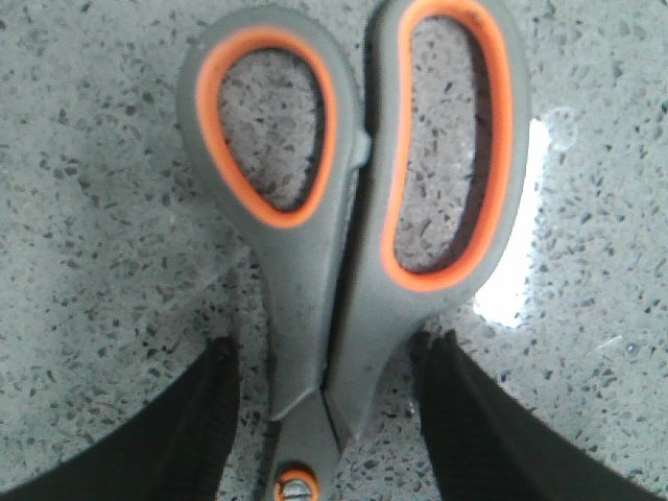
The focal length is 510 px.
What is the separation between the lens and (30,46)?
12.0 centimetres

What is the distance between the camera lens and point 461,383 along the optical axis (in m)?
0.093

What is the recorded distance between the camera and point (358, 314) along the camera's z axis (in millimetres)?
116

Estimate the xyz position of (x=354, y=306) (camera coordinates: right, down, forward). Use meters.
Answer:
(0.004, 0.017, 0.116)

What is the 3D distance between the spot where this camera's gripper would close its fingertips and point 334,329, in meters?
0.010

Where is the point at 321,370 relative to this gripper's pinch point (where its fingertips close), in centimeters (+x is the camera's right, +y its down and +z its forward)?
(-0.3, -0.1, 0.3)

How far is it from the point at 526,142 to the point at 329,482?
91mm

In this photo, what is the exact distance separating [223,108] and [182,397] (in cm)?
6.6

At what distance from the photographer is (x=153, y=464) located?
0.067m

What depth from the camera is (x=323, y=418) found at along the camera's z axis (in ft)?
0.395

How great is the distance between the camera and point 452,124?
11.9 cm

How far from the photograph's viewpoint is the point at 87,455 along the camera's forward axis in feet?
0.227

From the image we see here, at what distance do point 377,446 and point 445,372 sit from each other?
0.123 ft

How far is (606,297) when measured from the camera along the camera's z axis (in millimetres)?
121

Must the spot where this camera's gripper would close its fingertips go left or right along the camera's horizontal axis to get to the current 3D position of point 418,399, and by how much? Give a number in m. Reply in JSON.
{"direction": "right", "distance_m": 0.021}

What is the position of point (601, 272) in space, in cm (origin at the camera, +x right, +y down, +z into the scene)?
(6.2, 1.0, 12.1)

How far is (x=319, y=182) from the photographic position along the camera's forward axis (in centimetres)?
11.4

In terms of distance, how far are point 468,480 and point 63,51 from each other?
0.405 ft

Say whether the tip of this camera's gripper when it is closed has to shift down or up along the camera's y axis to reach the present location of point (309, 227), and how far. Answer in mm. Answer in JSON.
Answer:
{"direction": "up", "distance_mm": 34}

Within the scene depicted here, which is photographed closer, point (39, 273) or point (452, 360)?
point (452, 360)

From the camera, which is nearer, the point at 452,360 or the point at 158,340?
the point at 452,360

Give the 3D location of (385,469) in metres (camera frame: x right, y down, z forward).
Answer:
(0.012, 0.059, 0.127)

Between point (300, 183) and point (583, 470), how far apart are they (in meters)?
0.079

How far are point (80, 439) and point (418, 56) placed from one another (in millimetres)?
123
